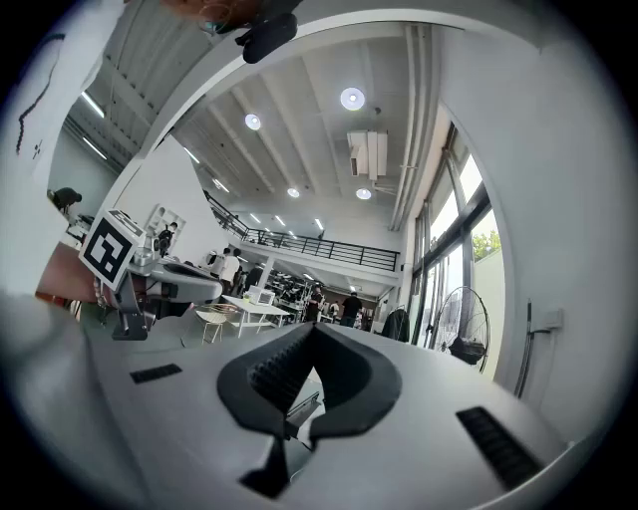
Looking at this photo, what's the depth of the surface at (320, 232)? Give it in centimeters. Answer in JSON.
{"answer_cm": 735.4}

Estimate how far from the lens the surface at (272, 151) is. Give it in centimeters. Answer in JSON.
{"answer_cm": 492.6}

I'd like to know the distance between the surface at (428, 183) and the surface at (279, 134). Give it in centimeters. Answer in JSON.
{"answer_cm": 499.4}

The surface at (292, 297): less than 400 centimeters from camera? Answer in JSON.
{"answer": false}

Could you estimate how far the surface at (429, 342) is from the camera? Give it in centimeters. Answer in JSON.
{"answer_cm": 198.8}

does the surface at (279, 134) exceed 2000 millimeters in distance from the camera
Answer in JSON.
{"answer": true}

